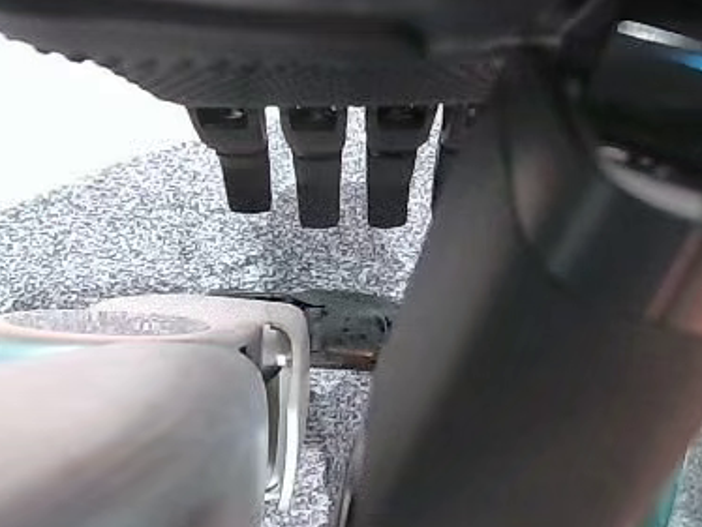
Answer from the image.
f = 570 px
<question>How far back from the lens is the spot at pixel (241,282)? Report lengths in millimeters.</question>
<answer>480 millimeters</answer>
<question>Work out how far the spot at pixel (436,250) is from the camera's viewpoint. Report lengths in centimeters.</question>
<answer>7.3 centimeters</answer>
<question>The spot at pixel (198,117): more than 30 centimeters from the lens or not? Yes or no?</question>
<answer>no</answer>
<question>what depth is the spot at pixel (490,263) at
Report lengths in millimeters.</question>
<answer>62 millimeters</answer>
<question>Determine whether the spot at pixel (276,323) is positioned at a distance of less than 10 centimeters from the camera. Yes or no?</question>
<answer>no</answer>
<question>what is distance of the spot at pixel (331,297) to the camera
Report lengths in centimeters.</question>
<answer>47.0 centimeters</answer>
